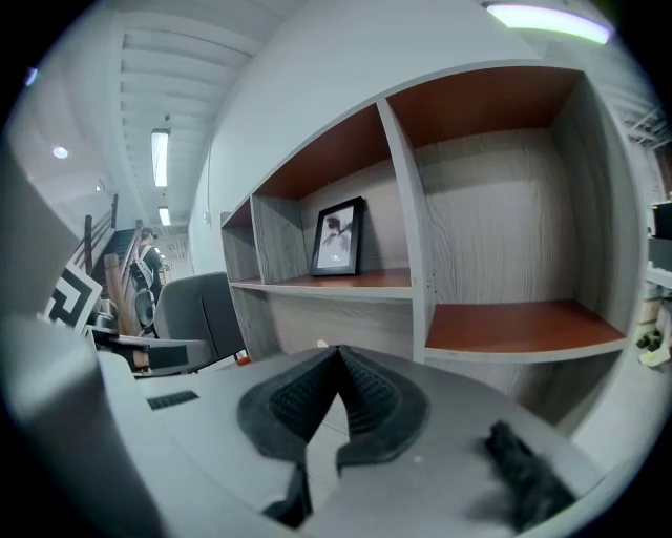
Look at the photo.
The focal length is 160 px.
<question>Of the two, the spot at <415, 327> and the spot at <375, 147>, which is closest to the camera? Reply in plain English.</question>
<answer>Measured from the camera, the closer of the spot at <415, 327> and the spot at <375, 147> is the spot at <415, 327>.</answer>
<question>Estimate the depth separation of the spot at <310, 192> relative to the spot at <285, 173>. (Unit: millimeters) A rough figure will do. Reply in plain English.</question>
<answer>Behind the spot at <285, 173>, at a greater camera distance, sits the spot at <310, 192>, by 109 mm.</answer>
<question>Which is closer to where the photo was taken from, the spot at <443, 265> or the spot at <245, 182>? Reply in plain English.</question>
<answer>The nearer to the camera, of the spot at <443, 265> and the spot at <245, 182>, is the spot at <443, 265>.</answer>
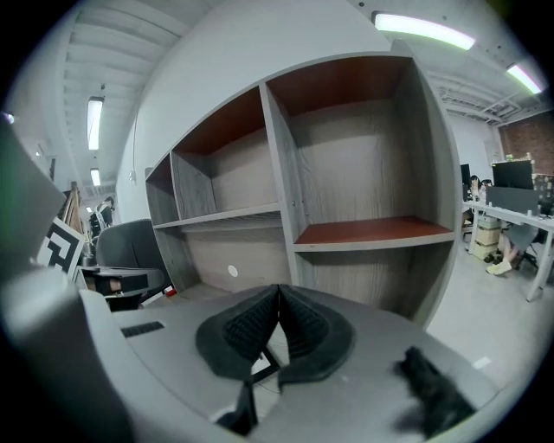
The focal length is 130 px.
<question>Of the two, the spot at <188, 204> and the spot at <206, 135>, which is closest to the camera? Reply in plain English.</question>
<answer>Measured from the camera, the closer of the spot at <188, 204> and the spot at <206, 135> is the spot at <206, 135>.</answer>
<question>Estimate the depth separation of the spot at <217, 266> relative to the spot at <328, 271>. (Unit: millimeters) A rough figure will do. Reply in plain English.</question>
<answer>Behind the spot at <328, 271>, at a greater camera distance, sits the spot at <217, 266>, by 186 mm.</answer>
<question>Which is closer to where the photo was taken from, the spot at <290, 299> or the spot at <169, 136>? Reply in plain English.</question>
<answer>The nearer to the camera, of the spot at <290, 299> and the spot at <169, 136>, is the spot at <290, 299>.</answer>
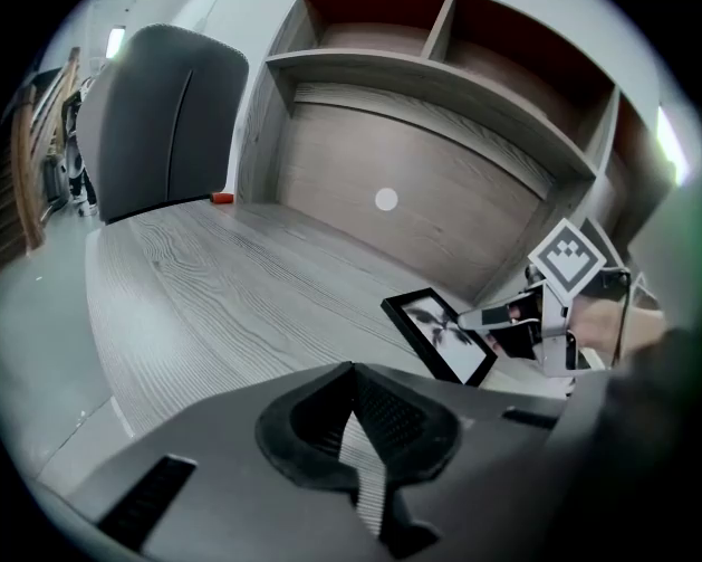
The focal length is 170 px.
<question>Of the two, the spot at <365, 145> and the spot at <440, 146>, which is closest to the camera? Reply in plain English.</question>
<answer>Measured from the camera, the closer of the spot at <365, 145> and the spot at <440, 146> is the spot at <440, 146>.</answer>
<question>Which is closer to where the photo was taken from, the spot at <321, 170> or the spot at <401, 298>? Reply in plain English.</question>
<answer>The nearer to the camera, of the spot at <321, 170> and the spot at <401, 298>, is the spot at <401, 298>.</answer>
